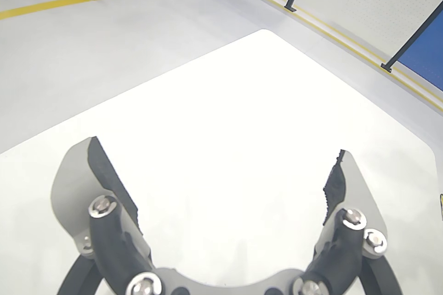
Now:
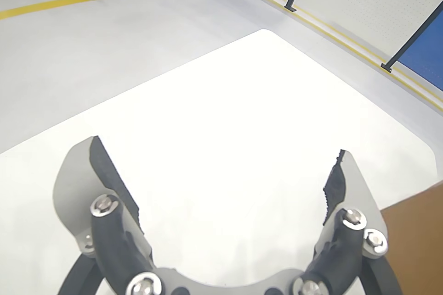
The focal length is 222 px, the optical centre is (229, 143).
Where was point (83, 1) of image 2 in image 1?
[83, 1]
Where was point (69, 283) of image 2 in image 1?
[67, 284]
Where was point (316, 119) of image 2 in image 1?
[315, 119]
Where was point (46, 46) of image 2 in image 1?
[46, 46]
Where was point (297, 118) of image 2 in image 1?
[296, 118]
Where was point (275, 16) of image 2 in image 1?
[275, 16]
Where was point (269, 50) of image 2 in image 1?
[268, 50]
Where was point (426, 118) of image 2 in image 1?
[426, 118]
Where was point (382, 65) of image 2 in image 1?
[382, 65]
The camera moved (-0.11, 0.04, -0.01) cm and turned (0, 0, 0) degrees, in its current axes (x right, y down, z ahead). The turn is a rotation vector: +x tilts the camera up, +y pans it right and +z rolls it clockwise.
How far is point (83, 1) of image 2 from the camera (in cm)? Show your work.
Match in image 1: (83, 1)
Lens distortion: too large to triangulate
Estimated depth ≈ 157.7 cm
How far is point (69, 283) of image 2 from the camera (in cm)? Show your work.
Match in image 1: (67, 284)
Lens distortion: too large to triangulate
Estimated depth ≈ 7.2 cm
